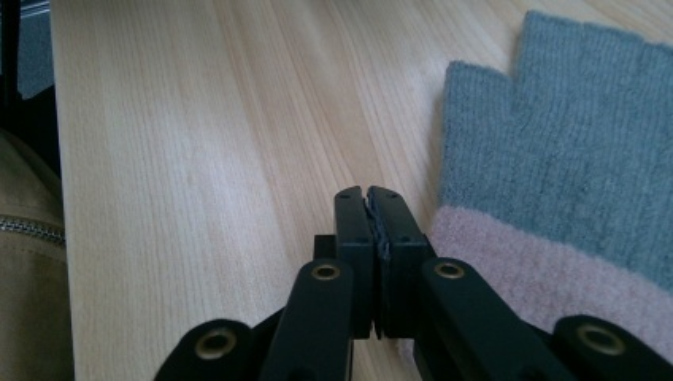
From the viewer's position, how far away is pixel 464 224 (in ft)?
0.316

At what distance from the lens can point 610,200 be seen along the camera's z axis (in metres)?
0.120

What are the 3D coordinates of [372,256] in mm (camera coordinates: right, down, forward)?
(8, 14, 74)

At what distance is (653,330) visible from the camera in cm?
8.4

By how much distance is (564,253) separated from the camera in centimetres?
9.6

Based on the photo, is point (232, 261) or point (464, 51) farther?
point (464, 51)

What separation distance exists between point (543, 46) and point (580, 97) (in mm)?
27

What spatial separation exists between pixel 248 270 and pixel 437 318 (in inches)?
3.29

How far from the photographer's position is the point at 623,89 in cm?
13.6

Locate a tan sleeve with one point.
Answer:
[27,262]

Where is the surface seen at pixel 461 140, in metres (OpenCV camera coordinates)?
(0.047, -0.019, 0.131)

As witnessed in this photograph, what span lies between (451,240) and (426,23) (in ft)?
0.379

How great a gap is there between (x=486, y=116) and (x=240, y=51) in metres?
0.114

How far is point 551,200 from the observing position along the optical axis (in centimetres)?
12.2

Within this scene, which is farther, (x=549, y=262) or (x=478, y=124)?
(x=478, y=124)

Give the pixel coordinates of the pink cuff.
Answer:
(548, 278)

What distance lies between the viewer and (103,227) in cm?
13.6

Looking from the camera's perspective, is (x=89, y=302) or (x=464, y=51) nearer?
(x=89, y=302)

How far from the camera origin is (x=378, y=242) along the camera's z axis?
0.262ft
